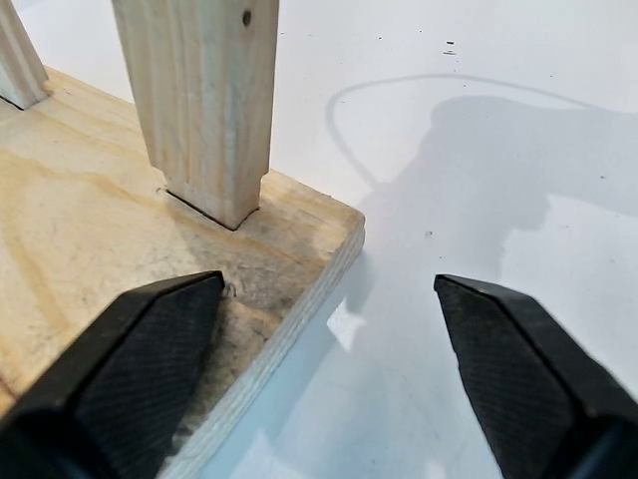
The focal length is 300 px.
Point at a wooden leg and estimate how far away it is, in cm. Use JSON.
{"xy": [200, 57], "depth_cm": 8.0}
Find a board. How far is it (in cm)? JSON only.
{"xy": [94, 229], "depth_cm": 11.3}
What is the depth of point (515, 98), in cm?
20.4
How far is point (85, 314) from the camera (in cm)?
9.0
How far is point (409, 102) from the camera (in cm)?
20.2
